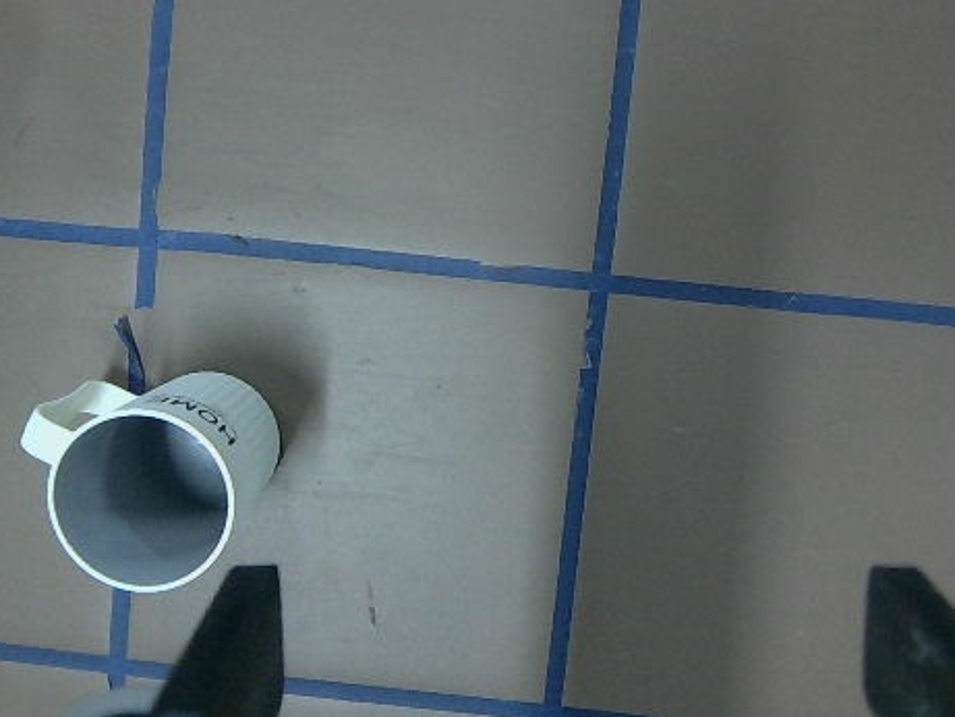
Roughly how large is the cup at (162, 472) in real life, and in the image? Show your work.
Actual size ≈ 11.2 cm
Endpoints: (50, 515), (277, 429)
Size in pixels = √((277 − 50)² + (515 − 429)²) = 243 px
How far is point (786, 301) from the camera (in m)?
0.505
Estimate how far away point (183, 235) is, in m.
0.510
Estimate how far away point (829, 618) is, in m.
0.517
